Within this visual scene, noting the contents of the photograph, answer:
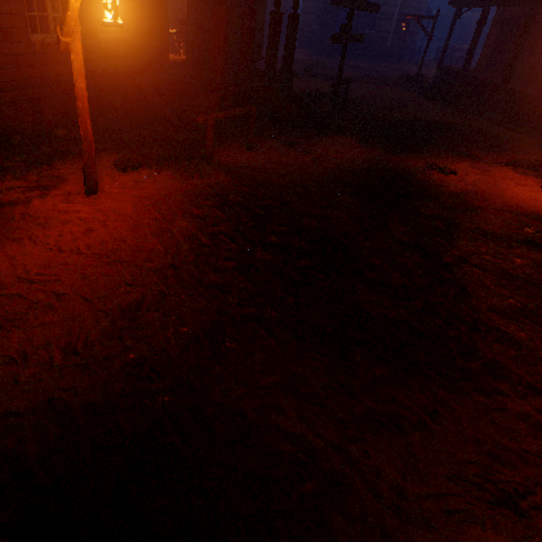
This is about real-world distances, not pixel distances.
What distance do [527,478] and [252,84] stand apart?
10960mm

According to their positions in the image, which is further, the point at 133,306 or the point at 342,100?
the point at 342,100

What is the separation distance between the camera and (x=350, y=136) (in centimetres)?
1202

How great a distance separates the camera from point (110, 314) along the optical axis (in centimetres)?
397

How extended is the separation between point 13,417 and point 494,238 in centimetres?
689

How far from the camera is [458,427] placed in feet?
11.2

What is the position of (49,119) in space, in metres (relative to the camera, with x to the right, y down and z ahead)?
(-4.96, -3.35, 8.88)

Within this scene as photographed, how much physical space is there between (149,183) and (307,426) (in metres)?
5.42

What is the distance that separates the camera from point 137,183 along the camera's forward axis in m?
7.12

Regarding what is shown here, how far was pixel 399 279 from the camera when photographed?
5.37 m

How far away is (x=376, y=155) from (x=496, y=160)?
3.11 m

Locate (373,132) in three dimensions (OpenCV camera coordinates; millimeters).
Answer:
(2843, -3937, 12714)

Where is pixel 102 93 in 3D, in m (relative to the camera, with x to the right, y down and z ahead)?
(-4.29, -4.43, 10.26)

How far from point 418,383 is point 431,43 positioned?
5386 centimetres

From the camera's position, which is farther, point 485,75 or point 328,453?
point 485,75

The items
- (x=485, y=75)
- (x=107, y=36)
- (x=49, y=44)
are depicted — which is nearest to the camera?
(x=49, y=44)

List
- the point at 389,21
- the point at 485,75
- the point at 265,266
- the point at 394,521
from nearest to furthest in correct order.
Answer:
the point at 394,521 → the point at 265,266 → the point at 485,75 → the point at 389,21

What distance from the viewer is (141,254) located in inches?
199

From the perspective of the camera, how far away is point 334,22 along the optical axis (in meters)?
36.3

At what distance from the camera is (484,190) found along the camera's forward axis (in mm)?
8952

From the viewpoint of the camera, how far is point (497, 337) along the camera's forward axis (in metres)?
4.60

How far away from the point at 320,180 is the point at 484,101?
13.3m
